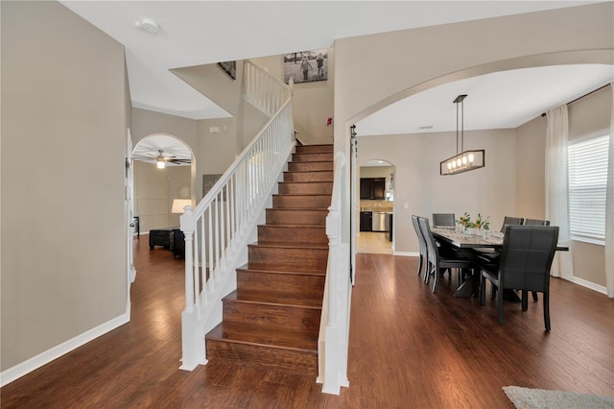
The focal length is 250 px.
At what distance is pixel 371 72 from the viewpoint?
8.09ft

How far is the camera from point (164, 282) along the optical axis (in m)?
3.97

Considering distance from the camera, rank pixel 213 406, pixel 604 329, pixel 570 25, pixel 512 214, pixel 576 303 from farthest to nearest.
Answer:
pixel 512 214 > pixel 576 303 > pixel 604 329 > pixel 570 25 > pixel 213 406

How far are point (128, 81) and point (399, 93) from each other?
3.34 m

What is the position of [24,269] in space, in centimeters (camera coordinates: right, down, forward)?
(-210, 48, 188)

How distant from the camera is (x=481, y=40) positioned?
2.24 meters

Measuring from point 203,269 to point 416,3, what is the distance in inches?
109

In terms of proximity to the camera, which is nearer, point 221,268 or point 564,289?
point 221,268

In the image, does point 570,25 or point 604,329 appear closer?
point 570,25

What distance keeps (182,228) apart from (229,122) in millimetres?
3166

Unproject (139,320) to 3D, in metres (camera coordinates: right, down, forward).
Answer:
(-1.81, 1.25, 2.74)

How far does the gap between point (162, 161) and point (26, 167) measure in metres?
5.96

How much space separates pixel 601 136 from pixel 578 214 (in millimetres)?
1215

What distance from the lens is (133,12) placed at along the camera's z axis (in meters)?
2.23

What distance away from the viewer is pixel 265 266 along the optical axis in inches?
104

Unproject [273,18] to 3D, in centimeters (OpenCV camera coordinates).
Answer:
(-30, -166, 227)

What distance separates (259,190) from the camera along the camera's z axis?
10.3ft

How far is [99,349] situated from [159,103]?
3.42m

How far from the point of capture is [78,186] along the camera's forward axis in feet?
7.38

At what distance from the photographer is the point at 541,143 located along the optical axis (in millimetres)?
4863

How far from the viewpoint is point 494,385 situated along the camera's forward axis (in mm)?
1790

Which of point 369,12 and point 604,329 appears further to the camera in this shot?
point 604,329

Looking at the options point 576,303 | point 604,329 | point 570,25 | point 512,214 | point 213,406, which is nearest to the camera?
point 213,406
